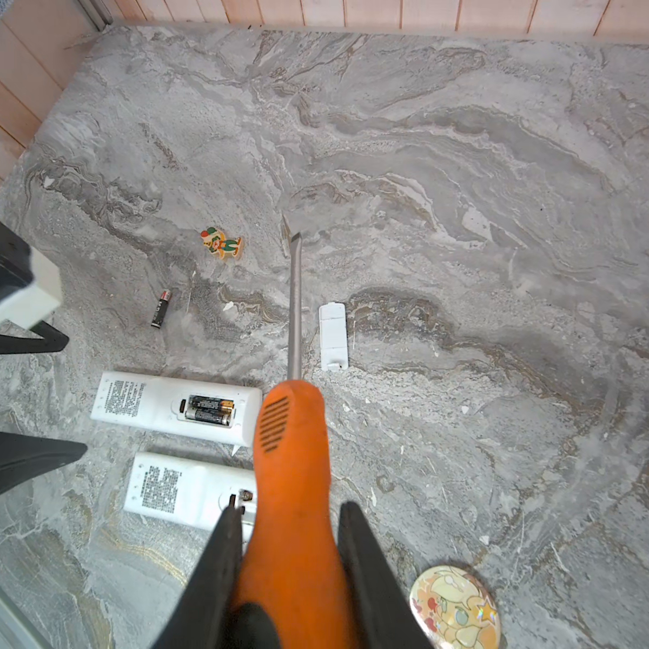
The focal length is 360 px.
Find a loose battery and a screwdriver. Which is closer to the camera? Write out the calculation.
Loose battery: at (160, 309), depth ≈ 40.1 cm
Screwdriver: at (292, 449), depth ≈ 8.7 cm
Compare the depths: 8.7 < 40.1
Answer: screwdriver
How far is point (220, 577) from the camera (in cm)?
6.9
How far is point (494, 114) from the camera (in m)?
0.369
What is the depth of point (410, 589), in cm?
26.5
